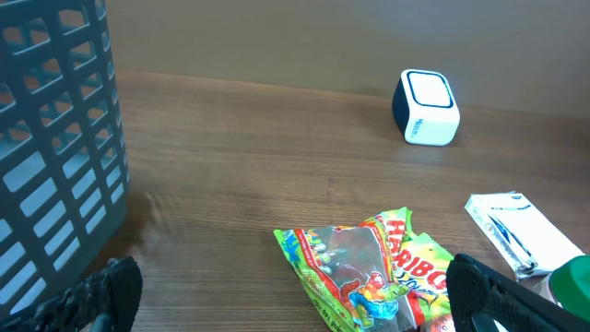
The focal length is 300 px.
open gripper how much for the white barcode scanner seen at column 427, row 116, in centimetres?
~11.0 cm
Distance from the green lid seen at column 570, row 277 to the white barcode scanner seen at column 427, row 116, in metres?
~0.293 m
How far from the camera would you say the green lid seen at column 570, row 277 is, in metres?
~0.248 m
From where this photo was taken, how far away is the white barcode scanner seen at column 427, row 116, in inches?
~19.0 in
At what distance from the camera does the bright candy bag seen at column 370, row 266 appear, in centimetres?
~27.0 cm
